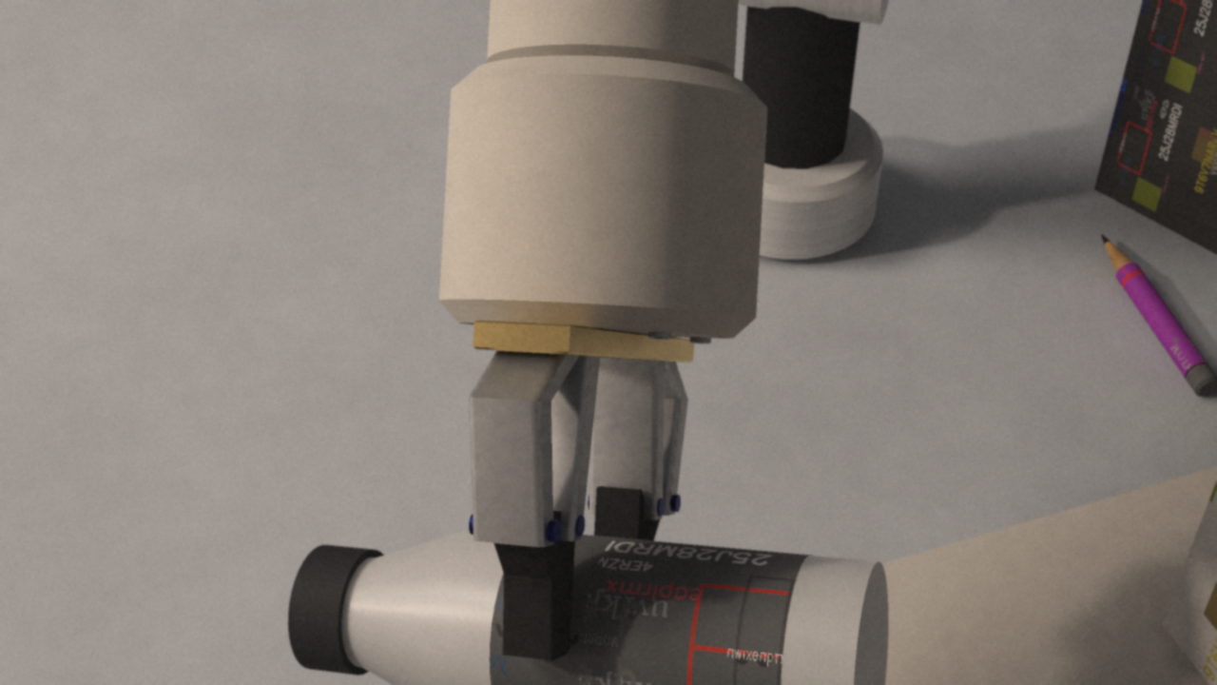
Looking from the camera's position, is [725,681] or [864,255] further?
[864,255]

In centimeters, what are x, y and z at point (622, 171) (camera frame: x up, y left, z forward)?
(3.6, -0.3, 34.1)

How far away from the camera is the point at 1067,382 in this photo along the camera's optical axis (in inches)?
22.61

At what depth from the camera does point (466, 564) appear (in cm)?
36.7

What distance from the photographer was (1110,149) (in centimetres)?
63.8

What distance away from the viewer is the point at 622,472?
40.0 cm

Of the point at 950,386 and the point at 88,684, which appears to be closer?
the point at 88,684

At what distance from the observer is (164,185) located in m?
0.657

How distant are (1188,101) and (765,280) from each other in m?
0.168

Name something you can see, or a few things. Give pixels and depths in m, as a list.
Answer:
- bottle (614, 616): 0.351 m

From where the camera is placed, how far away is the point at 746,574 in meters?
0.351

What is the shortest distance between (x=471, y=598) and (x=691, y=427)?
0.207m

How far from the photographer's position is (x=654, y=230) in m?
0.342

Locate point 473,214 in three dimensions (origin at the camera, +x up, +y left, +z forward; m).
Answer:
(0.028, 0.029, 0.353)

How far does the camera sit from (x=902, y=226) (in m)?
0.638

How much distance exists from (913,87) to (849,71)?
0.128 m

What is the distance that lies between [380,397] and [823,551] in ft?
0.534
